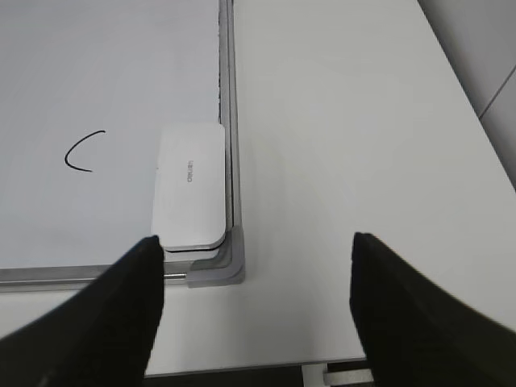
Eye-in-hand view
**Is the eraser at pixel <191, 182> at a distance of less than 0.13 m from the tips of the gripper fingers?**
no

